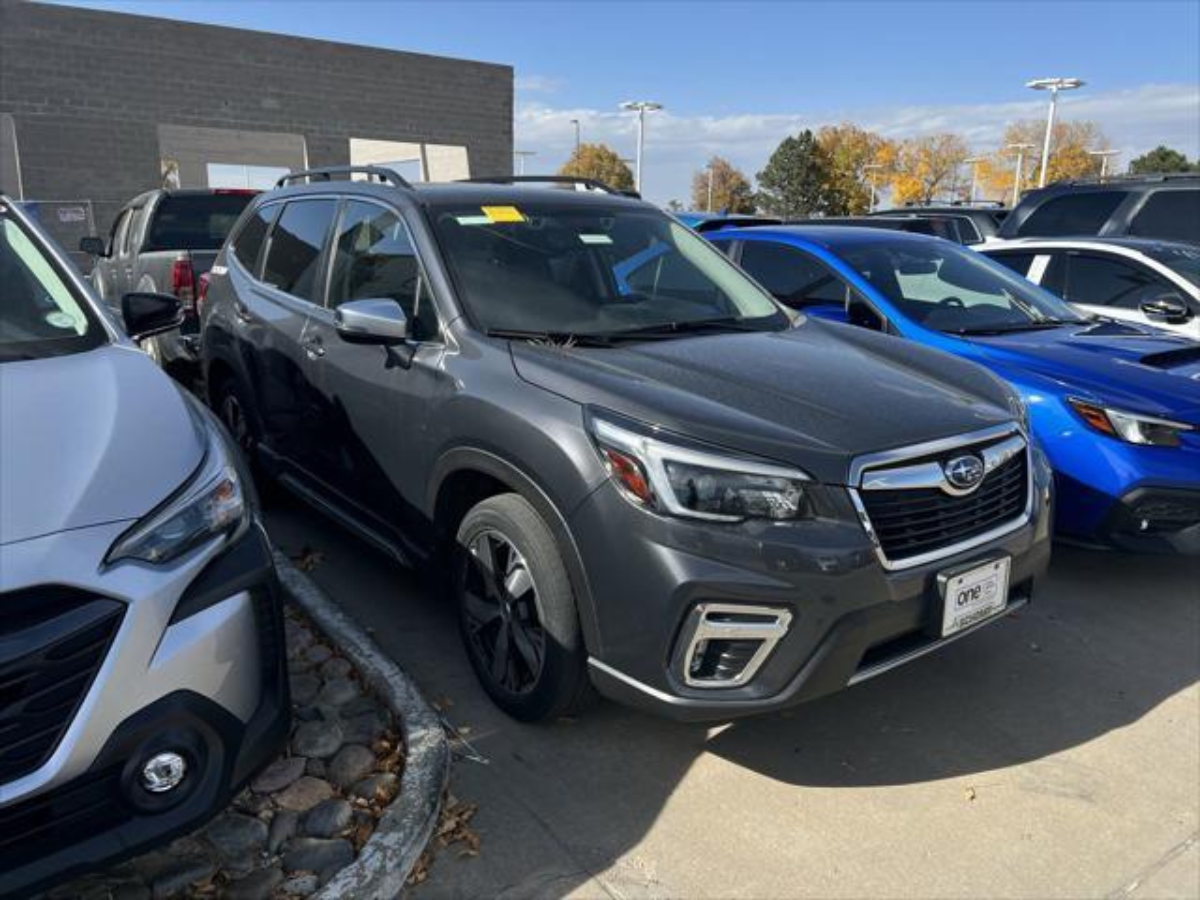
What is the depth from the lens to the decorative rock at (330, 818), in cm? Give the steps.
Edges: (303, 818), (352, 818)
Physical span across the line of sight ~ 13.5 cm
Apparent span = 352 - 303 = 49 px
Focal length ~ 920 px
Distance = focal length * physical span / apparent span = 920 * 13.5 / 49 = 253.5 cm
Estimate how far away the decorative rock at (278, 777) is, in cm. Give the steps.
Edges: (253, 792), (305, 758)
Physical span across the line of sight ~ 18.8 cm
Apparent span = sqrt((305 - 253)**2 + (792 - 758)**2) = 62 px
Distance = focal length * physical span / apparent span = 920 * 18.8 / 62 = 279.0 cm
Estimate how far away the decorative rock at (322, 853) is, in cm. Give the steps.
Edges: (284, 854), (354, 856)
Physical span across the line of sight ~ 18.7 cm
Apparent span = sqrt((354 - 284)**2 + (856 - 854)**2) = 70 px
Distance = focal length * physical span / apparent span = 920 * 18.7 / 70 = 245.8 cm
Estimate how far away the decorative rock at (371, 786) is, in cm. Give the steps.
Edges: (350, 791), (398, 786)
Physical span across the line of sight ~ 14.0 cm
Apparent span = sqrt((398 - 350)**2 + (791 - 786)**2) = 48 px
Distance = focal length * physical span / apparent span = 920 * 14.0 / 48 = 268.3 cm
